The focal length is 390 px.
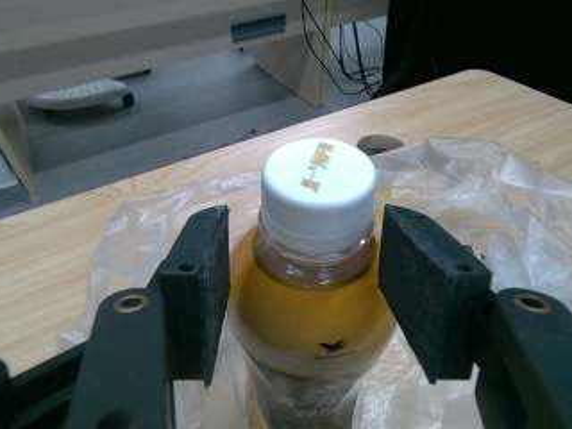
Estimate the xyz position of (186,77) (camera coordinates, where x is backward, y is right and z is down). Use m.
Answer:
(-1.951, -0.508, -0.698)

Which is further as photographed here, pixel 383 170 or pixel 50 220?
pixel 50 220

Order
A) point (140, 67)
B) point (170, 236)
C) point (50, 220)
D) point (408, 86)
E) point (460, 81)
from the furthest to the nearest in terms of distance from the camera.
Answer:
point (408, 86) > point (140, 67) > point (460, 81) > point (50, 220) > point (170, 236)

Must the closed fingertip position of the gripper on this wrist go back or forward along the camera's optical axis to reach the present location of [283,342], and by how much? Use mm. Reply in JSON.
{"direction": "back", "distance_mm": 20}

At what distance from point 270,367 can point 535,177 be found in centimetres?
21.8

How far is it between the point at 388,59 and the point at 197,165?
123.1 centimetres

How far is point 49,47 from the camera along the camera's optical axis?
3.537ft

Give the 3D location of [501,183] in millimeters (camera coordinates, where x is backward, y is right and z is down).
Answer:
(-245, 132, -19)

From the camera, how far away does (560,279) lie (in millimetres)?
229

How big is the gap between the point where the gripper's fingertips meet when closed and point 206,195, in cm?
12.9

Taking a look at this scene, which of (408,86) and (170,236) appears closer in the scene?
(170,236)

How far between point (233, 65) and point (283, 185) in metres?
2.14

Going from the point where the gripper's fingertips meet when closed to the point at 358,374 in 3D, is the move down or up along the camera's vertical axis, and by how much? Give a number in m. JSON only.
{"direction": "down", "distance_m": 0.035}

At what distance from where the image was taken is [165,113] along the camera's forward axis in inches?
66.26

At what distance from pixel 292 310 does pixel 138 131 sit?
1.65 metres

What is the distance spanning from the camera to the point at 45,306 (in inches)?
10.29

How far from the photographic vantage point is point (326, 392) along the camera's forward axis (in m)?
0.11

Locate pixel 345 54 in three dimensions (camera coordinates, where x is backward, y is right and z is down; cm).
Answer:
(-165.3, 25.0, -67.7)

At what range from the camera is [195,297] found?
2.80 inches

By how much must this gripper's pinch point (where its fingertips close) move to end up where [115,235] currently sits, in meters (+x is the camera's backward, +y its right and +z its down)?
(-0.071, -0.087, 0.002)

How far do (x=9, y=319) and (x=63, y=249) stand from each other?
0.07m

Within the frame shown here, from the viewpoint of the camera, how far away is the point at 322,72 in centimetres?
161.8

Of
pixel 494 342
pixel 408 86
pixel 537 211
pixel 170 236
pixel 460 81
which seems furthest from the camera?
pixel 408 86

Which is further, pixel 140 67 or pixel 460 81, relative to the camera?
pixel 140 67

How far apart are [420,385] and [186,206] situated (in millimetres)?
167

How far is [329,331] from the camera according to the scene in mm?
92

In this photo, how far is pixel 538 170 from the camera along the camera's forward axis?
0.24m
